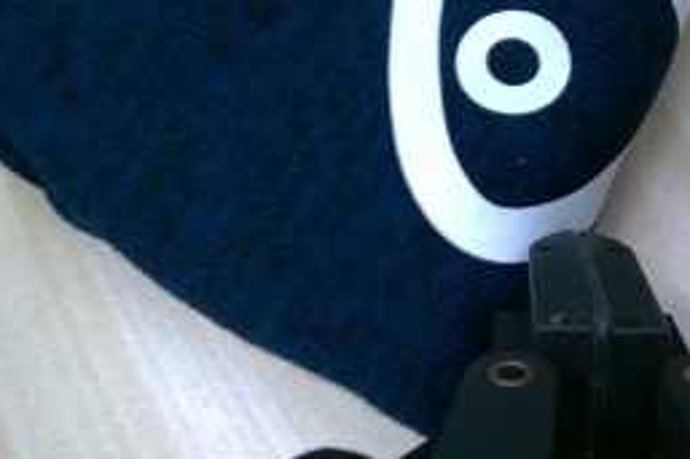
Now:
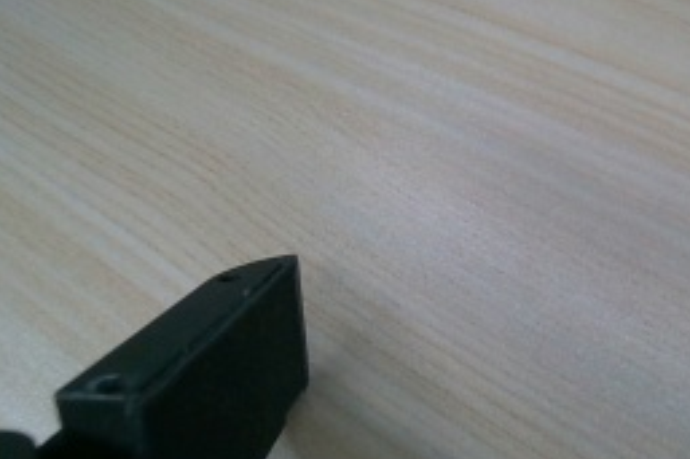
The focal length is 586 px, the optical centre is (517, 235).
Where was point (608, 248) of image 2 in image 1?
out of view
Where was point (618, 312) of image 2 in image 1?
out of view
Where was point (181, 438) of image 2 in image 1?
on the gripper
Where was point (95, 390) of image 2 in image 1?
on the gripper
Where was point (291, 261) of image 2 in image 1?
on the gripper
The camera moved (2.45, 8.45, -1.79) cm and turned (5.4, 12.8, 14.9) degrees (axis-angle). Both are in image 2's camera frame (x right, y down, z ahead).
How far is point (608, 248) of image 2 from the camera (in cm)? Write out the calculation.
In image 1: out of view, so can't triangulate
Estimated depth ≈ 11.5 cm
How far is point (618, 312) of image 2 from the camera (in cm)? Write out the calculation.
In image 1: out of view, so can't triangulate
Estimated depth ≈ 11.0 cm
